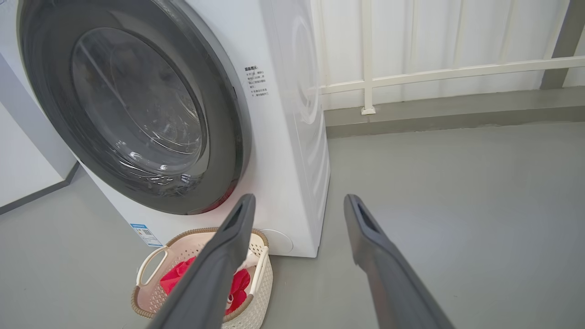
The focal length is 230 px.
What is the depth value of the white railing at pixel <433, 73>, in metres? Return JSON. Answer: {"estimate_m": 1.139}
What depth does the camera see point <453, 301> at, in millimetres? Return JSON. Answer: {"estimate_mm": 488}
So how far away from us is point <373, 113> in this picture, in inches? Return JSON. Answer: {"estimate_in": 50.7}
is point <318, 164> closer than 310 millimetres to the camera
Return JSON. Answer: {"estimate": false}
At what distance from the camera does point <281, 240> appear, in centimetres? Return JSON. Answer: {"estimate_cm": 61.2}
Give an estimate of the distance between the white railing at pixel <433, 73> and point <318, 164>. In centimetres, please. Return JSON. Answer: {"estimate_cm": 94.0}
